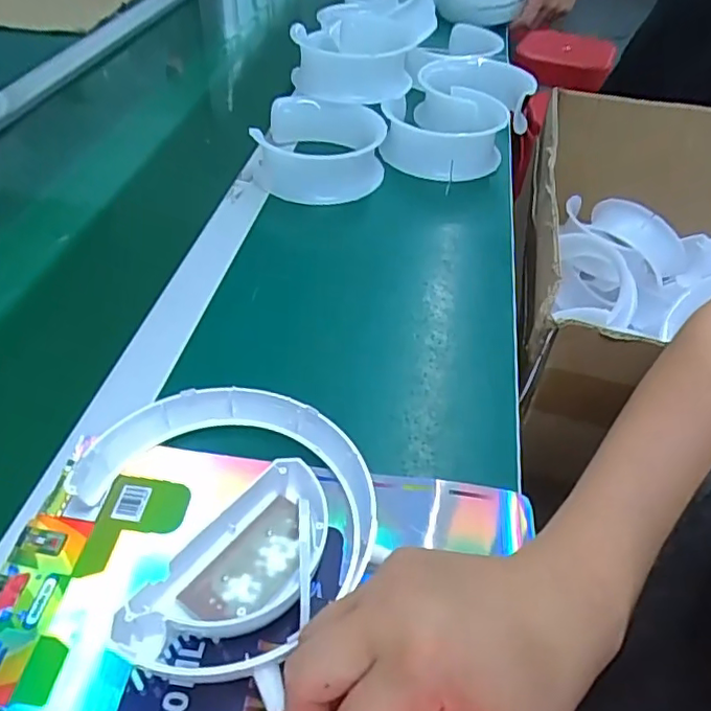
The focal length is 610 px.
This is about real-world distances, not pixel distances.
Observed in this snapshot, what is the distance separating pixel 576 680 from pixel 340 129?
0.621 meters

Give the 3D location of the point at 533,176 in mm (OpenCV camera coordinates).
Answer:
(210, -212, 716)

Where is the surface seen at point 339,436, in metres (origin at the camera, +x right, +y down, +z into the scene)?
(-0.010, 0.049, 0.366)

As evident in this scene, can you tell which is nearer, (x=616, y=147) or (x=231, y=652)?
(x=231, y=652)

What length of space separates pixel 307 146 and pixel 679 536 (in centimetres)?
60.7

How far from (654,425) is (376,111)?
0.508 metres

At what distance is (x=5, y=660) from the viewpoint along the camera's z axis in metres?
0.292

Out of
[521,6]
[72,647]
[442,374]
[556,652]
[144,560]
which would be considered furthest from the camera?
[521,6]

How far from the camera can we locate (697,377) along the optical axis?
317 mm

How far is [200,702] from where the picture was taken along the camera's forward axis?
0.287m

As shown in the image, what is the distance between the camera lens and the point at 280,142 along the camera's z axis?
716 mm

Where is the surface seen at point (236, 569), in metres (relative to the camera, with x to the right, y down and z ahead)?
(-0.064, 0.115, 0.327)

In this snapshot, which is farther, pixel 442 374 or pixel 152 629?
pixel 442 374

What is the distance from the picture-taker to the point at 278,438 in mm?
397

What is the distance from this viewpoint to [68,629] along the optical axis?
1.007 feet

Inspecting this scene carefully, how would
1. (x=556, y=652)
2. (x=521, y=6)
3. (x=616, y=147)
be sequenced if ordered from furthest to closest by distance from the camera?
1. (x=521, y=6)
2. (x=616, y=147)
3. (x=556, y=652)

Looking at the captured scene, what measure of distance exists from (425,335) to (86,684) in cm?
31.6

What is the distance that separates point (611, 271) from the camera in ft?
2.609

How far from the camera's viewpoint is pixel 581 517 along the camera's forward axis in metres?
0.281

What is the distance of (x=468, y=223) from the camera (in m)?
0.627

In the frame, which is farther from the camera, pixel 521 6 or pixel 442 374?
pixel 521 6

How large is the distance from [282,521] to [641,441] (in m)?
0.198

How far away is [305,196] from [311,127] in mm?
136
